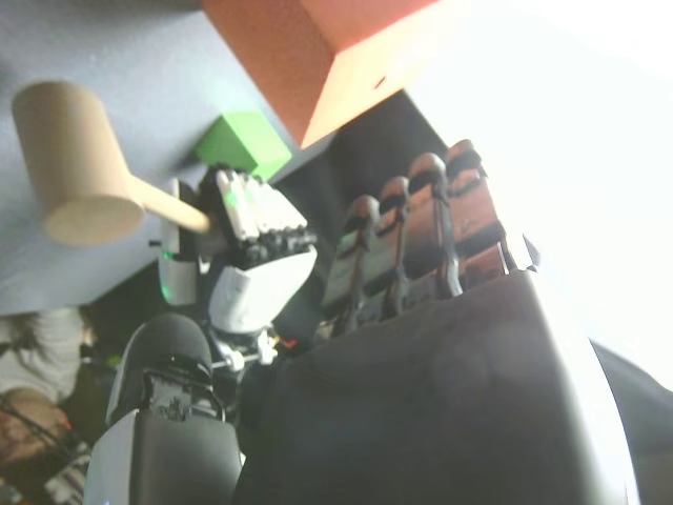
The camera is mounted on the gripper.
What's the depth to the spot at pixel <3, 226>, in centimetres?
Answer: 27.7 cm
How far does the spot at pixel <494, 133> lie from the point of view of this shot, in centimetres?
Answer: 61.0 cm
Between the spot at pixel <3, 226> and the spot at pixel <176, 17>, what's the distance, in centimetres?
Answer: 22.7 cm
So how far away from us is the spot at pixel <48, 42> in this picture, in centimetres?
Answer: 16.6 cm
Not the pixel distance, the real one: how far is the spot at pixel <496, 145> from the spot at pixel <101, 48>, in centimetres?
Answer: 58.9 cm
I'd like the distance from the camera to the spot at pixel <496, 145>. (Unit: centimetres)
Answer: 62.0 cm
